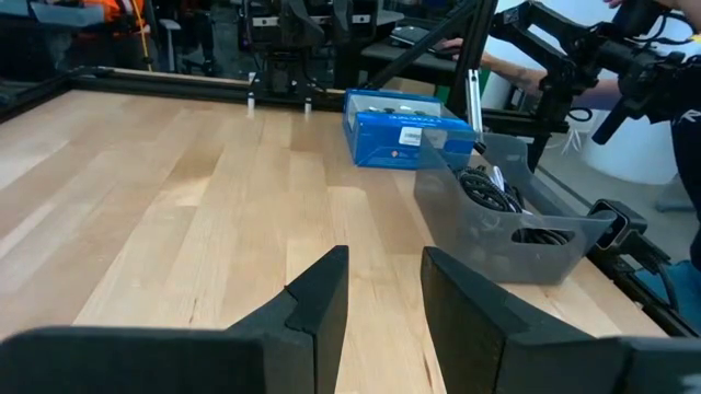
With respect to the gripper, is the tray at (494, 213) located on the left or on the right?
right

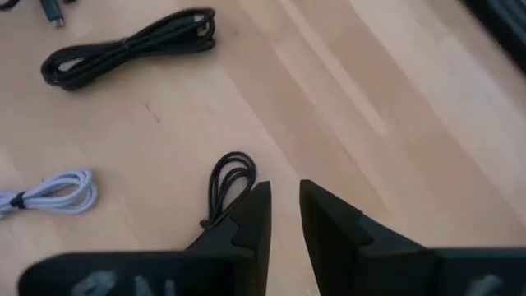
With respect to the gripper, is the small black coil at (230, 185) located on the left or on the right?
left

